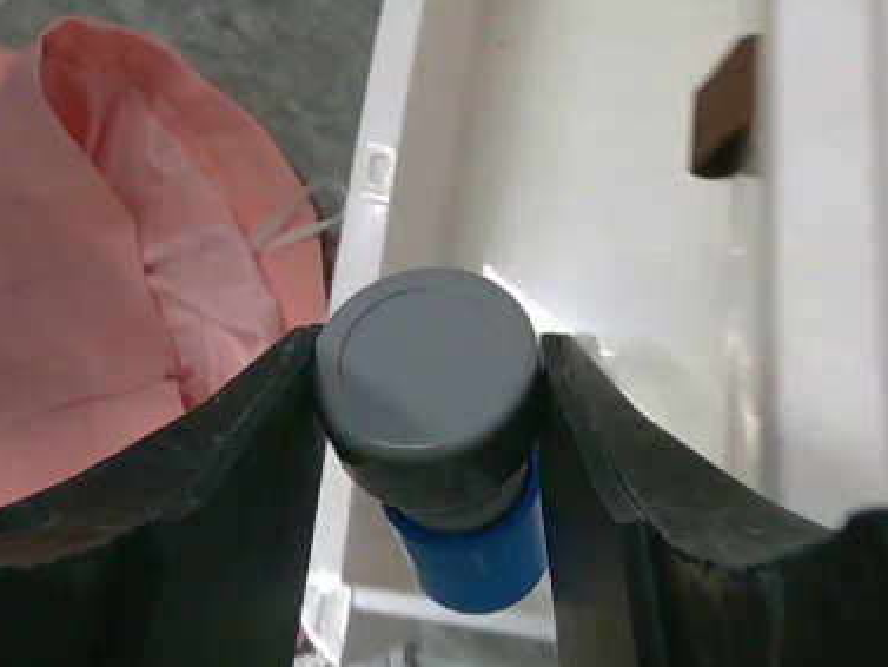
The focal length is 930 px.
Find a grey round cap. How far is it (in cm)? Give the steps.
Position in the image: (427, 361)
Endpoints: (428, 269), (428, 512)
Size in the image = 512 − 269 = 243 px
Actual size ≈ 3.4 cm
Distance from the camera = focal length × actual size ÷ size in the image = 930 × 3.4 ÷ 243 = 13.0 cm
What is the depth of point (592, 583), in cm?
7.8
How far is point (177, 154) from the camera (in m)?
0.447
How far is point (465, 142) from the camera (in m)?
0.343
